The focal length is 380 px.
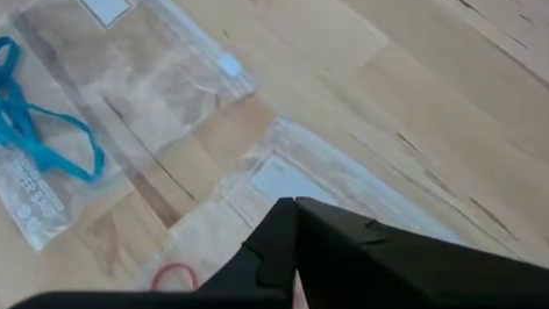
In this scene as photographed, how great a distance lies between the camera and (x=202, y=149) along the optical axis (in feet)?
0.709

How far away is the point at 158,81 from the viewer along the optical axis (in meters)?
0.231

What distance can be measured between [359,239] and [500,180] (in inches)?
6.71

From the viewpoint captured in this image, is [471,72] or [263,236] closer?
[263,236]

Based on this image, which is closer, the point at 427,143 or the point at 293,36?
the point at 427,143

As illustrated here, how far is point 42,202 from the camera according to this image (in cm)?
20.7

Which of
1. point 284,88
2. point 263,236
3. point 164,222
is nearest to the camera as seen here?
point 263,236

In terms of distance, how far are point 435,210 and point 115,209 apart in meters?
0.173

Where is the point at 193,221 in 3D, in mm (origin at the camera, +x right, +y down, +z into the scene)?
(-44, 36, 203)

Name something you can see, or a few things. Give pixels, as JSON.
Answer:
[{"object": "thin blue rubber bands", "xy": [15, 110]}]

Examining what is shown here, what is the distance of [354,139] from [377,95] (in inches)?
1.25

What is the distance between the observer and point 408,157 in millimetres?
212

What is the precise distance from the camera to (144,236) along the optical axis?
0.658 feet

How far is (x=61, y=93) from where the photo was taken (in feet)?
0.755

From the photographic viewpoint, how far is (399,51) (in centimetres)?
23.4

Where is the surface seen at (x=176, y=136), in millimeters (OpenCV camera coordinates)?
(-58, -11, 219)

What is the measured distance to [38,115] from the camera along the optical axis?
22.6 centimetres

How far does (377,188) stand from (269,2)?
0.140m
